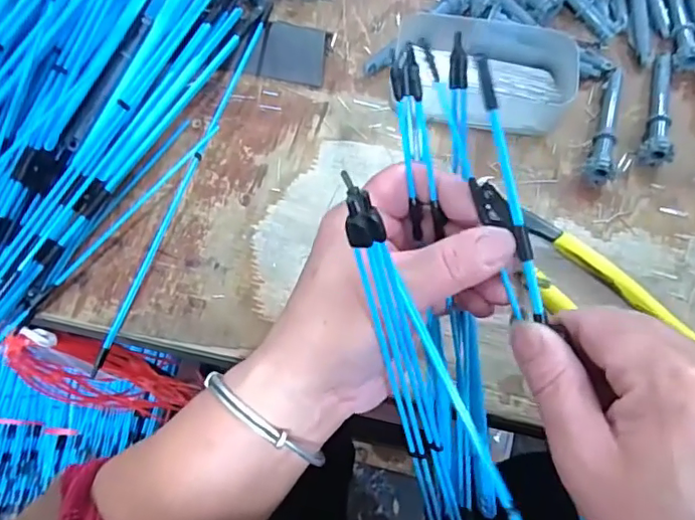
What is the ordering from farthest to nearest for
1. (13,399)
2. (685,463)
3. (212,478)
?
(13,399) > (212,478) > (685,463)

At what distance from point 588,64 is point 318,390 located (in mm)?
314

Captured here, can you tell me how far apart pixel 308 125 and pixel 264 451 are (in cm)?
22.9

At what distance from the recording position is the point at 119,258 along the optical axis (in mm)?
350

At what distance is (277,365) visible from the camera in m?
0.228

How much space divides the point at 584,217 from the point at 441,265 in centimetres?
18.7

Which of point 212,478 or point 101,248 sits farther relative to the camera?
point 101,248

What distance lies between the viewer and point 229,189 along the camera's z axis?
14.52 inches

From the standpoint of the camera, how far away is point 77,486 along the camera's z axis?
0.252 meters

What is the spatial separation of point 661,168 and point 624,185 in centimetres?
3.1

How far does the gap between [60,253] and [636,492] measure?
0.315 metres

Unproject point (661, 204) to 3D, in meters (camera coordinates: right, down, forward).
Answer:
(0.205, -0.036, 0.367)

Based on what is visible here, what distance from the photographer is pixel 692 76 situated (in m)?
0.408

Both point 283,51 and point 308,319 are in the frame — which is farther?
point 283,51

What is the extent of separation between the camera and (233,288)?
0.342 m

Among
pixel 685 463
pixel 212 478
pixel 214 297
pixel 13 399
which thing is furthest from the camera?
pixel 13 399

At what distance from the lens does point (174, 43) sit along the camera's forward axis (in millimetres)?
360

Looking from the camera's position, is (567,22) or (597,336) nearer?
(597,336)

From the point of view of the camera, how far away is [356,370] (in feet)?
0.740

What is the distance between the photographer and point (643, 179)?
376 mm

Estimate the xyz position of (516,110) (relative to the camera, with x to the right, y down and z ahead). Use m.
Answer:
(0.116, -0.103, 0.384)

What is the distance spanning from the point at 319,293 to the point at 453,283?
5.3 cm

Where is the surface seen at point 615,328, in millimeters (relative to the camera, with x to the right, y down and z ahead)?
(95, 24, 201)
